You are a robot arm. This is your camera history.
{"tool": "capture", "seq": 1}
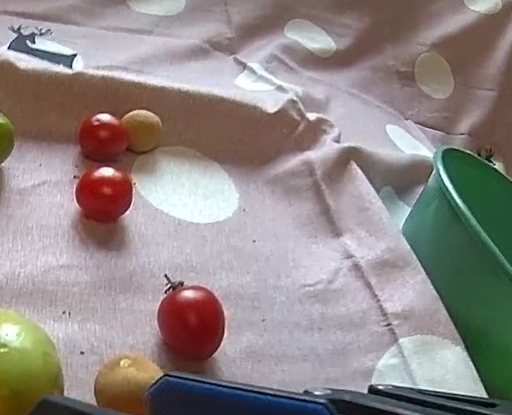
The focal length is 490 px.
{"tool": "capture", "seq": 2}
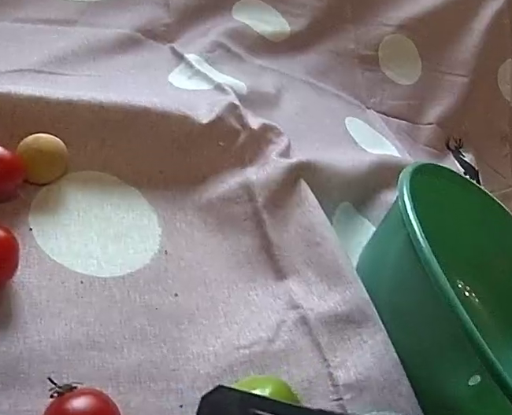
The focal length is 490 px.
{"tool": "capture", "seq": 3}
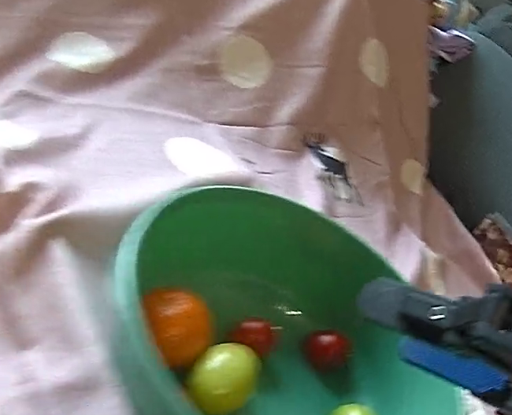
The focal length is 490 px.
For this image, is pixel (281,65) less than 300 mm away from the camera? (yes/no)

No.

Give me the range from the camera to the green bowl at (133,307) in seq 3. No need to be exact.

Close to 177 mm.

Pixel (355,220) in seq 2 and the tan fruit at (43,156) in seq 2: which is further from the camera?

I think pixel (355,220) in seq 2.

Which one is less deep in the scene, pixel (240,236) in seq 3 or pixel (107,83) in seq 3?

Pixel (240,236) in seq 3, it seems.

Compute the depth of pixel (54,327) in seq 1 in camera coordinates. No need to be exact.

Maybe 172 mm.

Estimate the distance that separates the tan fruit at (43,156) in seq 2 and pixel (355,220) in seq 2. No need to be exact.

~209 mm

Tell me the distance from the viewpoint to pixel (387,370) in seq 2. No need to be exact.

Roughly 204 mm from the viewpoint.

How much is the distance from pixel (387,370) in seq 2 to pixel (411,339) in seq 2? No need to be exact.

Around 18 mm.

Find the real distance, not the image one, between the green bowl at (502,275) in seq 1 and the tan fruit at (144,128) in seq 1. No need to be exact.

Approximately 213 mm.

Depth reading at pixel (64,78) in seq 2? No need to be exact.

Around 300 mm.

